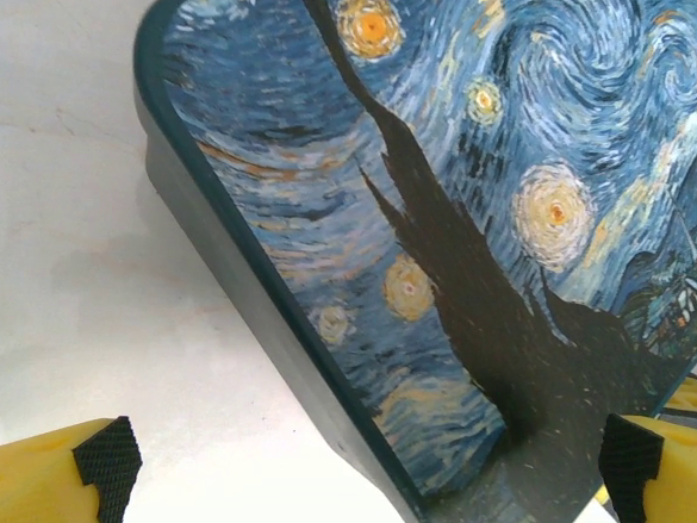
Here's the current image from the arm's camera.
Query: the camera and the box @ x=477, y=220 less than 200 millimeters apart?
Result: yes
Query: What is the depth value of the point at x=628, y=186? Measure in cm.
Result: Roughly 11.0 centimeters.
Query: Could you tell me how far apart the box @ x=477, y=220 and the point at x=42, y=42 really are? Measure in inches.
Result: Roughly 4.9 inches in a straight line.
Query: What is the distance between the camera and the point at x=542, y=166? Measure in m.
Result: The camera is 0.100 meters from the point at x=542, y=166.
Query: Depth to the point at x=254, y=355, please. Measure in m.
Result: The point at x=254, y=355 sits about 0.148 meters away.
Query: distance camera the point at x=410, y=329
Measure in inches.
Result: Somewhere near 3.5 inches.
